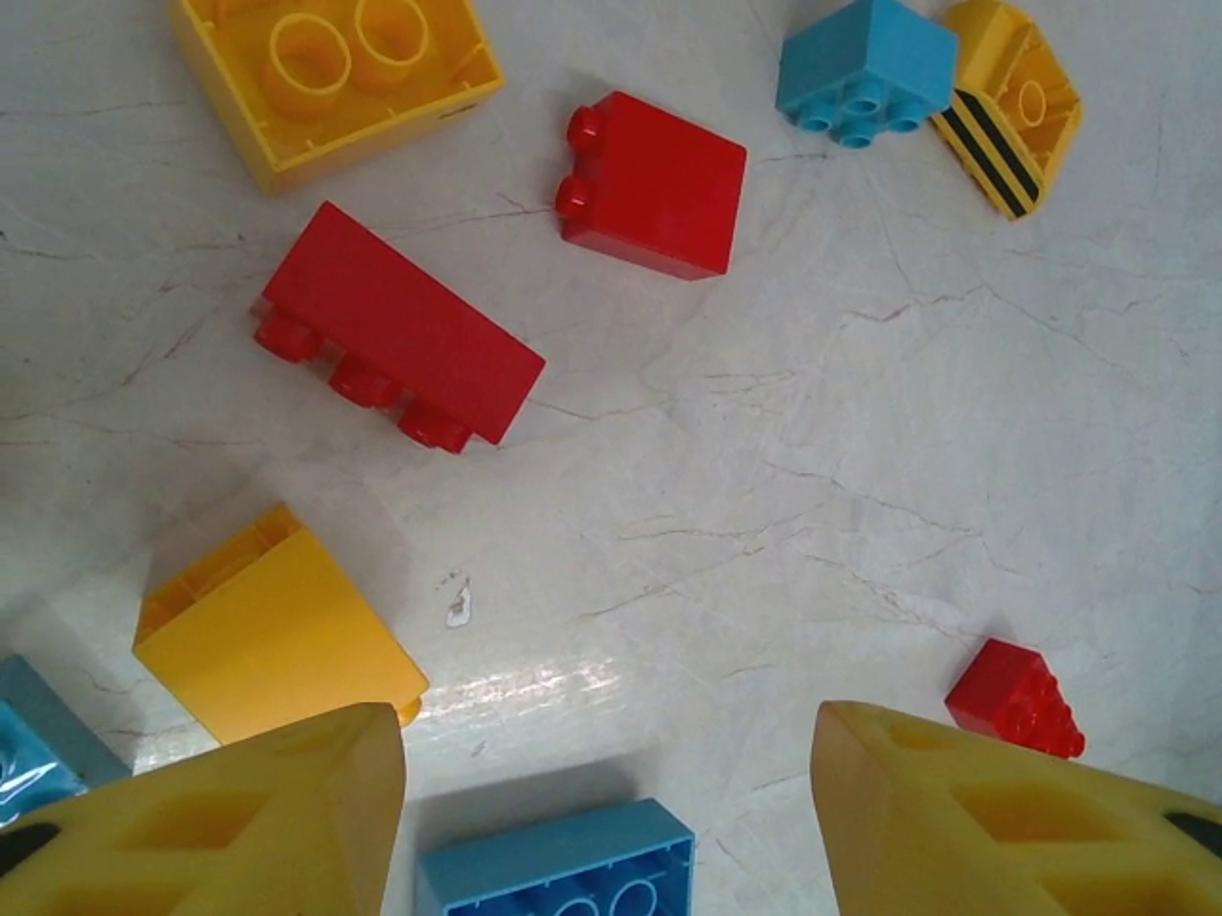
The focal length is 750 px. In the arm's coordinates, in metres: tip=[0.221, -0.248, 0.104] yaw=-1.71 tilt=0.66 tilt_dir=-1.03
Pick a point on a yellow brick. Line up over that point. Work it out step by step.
Yellow brick: at (277, 632)
Where the gripper would land: (402, 601)
Error right in the picture ~ -0.030 m
Error up in the picture ~ 0.005 m (measured in the arm's xy plane; from this camera angle, the point appears below the landing spot)
Picture right, in the arm's axes = (cos(yaw), sin(yaw)) = (cos(-1.71), sin(-1.71)) = (-0.139, -0.990)
Picture up, in the arm's axes = (-sin(yaw), cos(yaw)) = (0.990, -0.139)
Move = error right * picture right + error up * picture up = -0.030 * (-0.139, -0.990) + 0.005 * (0.990, -0.139) = (0.009, 0.029) m
Target = tip + move = (0.221, -0.248) + (0.009, 0.029) = (0.230, -0.219) m
Distance to move = sqrt(0.009**2 + 0.029**2) = 0.030 m
Already lined up (within 0.02 m)? 0.030 >= 0.02, so no
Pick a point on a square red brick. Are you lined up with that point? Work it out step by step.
Square red brick: at (653, 186)
Where the gripper would land: (402, 601)
Error right in the picture ~ 0.053 m
Error up in the picture ~ 0.093 m
Picture right, in the arm's axes = (cos(yaw), sin(yaw)) = (cos(-1.71), sin(-1.71)) = (-0.139, -0.990)
Picture up, in the arm's axes = (-sin(yaw), cos(yaw)) = (0.990, -0.139)
Move = error right * picture right + error up * picture up = 0.053 * (-0.139, -0.990) + 0.093 * (0.990, -0.139) = (0.085, -0.065) m
Target = tip + move = (0.221, -0.248) + (0.085, -0.065) = (0.306, -0.313) m
Distance to move = sqrt(0.085**2 + (-0.065)**2) = 0.107 m
Lined up (within 0.02 m)? 0.107 >= 0.02, so no
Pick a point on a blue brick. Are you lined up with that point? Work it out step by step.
Blue brick: at (556, 865)
Where the gripper would land: (402, 601)
Error right in the picture ~ 0.028 m
Error up in the picture ~ -0.060 m
Picture right, in the arm's axes = (cos(yaw), sin(yaw)) = (cos(-1.71), sin(-1.71)) = (-0.139, -0.990)
Picture up, in the arm's axes = (-sin(yaw), cos(yaw)) = (0.990, -0.139)
Move = error right * picture right + error up * picture up = 0.028 * (-0.139, -0.990) + (-0.060) * (0.990, -0.139) = (-0.063, -0.019) m
Target = tip + move = (0.221, -0.248) + (-0.063, -0.019) = (0.158, -0.267) m
Distance to move = sqrt((-0.063)**2 + (-0.019)**2) = 0.066 m
Lined up (within 0.02 m)? 0.066 >= 0.02, so no
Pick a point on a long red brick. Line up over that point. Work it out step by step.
Long red brick: at (398, 325)
Where the gripper would land: (402, 601)
Error right in the picture ~ -0.010 m
Error up in the picture ~ 0.057 m
Picture right, in the arm's axes = (cos(yaw), sin(yaw)) = (cos(-1.71), sin(-1.71)) = (-0.139, -0.990)
Picture up, in the arm's axes = (-sin(yaw), cos(yaw)) = (0.990, -0.139)
Move = error right * picture right + error up * picture up = -0.010 * (-0.139, -0.990) + 0.057 * (0.990, -0.139) = (0.058, 0.002) m
Target = tip + move = (0.221, -0.248) + (0.058, 0.002) = (0.279, -0.246) m
Distance to move = sqrt(0.058**2 + 0.002**2) = 0.058 m
Already lined up (within 0.02 m)? 0.058 >= 0.02, so no
